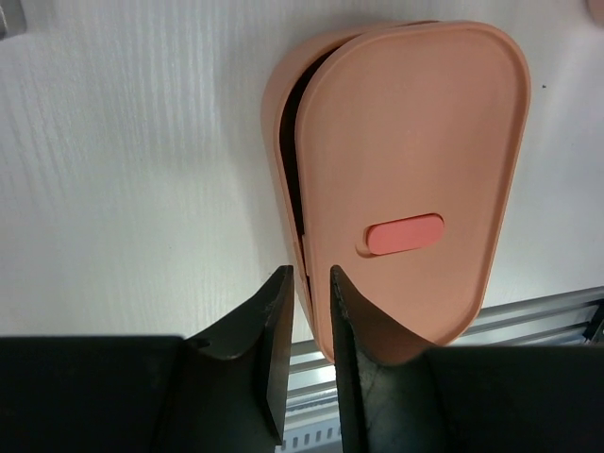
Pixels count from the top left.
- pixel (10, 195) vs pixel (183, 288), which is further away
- Pixel (183, 288).
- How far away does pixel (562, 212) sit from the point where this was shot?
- 28.7 centimetres.
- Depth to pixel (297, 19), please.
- 16.6 centimetres.
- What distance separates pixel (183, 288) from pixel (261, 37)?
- 14.5 centimetres.
